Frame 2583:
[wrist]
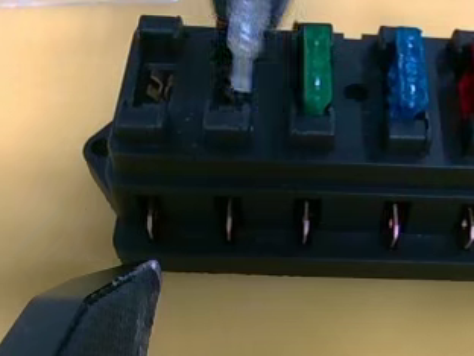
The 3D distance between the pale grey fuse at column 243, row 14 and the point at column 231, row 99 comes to 0.6 inches.
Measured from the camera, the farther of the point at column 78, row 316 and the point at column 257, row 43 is the point at column 257, row 43.
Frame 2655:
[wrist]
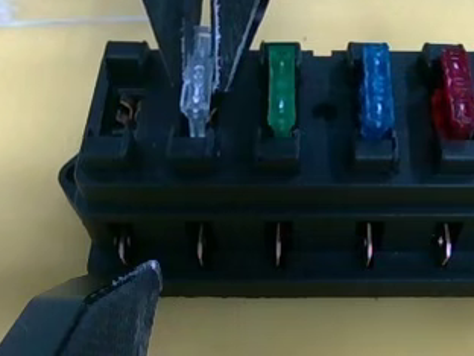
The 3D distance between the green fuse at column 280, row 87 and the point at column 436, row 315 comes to 2.2 inches.
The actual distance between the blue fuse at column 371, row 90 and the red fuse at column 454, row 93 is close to 0.6 inches.
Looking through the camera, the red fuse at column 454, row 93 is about 4.2 inches away.
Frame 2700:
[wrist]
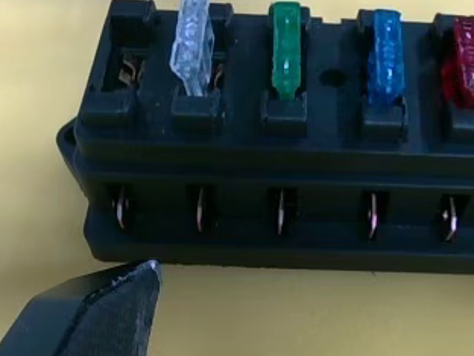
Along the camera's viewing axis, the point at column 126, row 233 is 4.6 inches out.
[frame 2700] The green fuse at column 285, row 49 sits 4.3 inches from the camera.
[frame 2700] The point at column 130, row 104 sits 4.2 inches from the camera.
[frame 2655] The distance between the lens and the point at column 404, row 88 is 4.7 inches.
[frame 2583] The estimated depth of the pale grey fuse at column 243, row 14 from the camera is 4.0 inches.
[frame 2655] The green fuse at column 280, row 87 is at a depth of 4.3 inches.
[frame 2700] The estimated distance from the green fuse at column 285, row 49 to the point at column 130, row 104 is 1.1 inches.
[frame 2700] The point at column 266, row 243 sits 4.5 inches from the camera.
